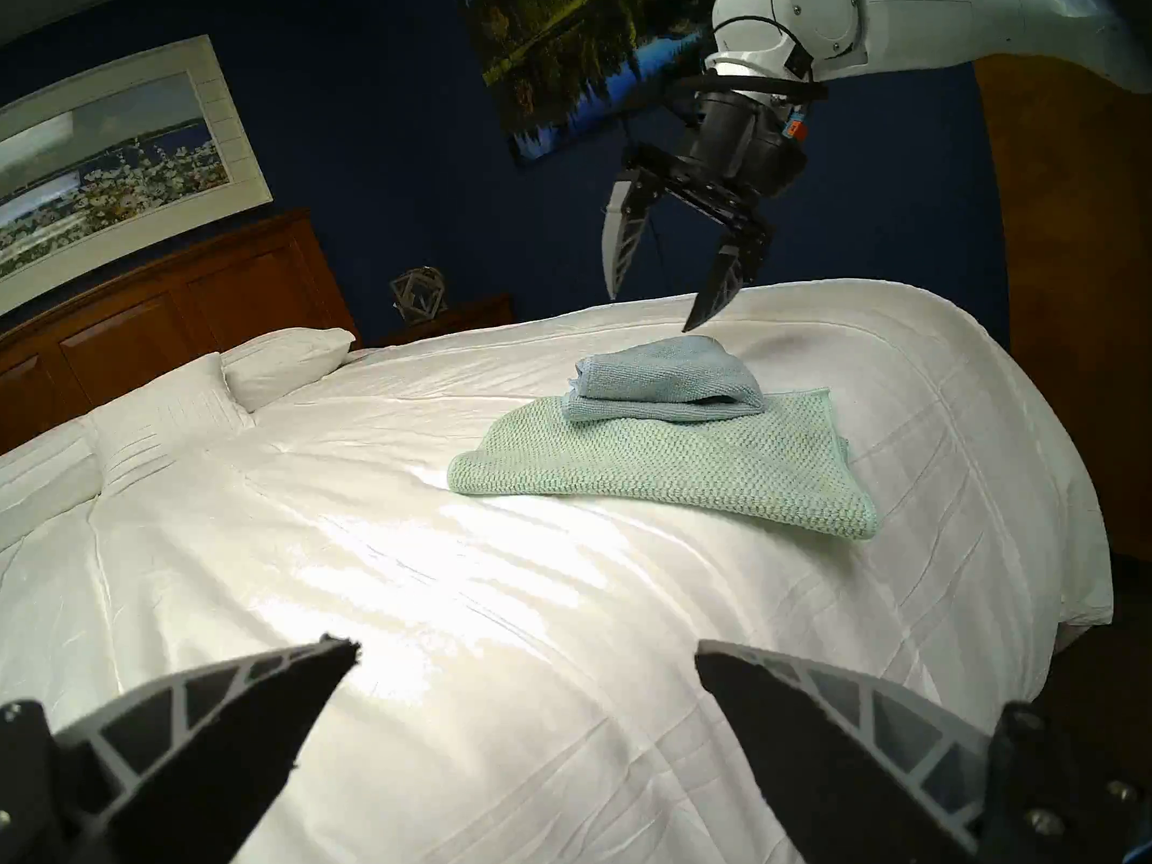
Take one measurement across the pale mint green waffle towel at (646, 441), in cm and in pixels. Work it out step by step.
True span: about 26.7 cm
Edge pixels: (492, 424), (846, 464)
Span in the image = sqrt((846 - 492)^2 + (464 - 424)^2) = 356 px
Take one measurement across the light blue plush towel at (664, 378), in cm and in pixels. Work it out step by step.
True span: about 13.0 cm
Edge pixels: (576, 378), (754, 378)
Span in the image = 754 - 576 = 178 px
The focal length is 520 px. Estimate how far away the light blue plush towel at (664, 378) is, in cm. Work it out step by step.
Distance = focal length * true span / span in the image = 520 * 13.0 / 178 = 38.0 cm
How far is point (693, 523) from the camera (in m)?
0.303
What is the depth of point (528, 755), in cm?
21.4
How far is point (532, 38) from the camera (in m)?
1.400
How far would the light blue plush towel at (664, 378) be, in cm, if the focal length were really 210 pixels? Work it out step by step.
Distance = focal length * true span / span in the image = 210 * 13.0 / 178 = 15.3 cm
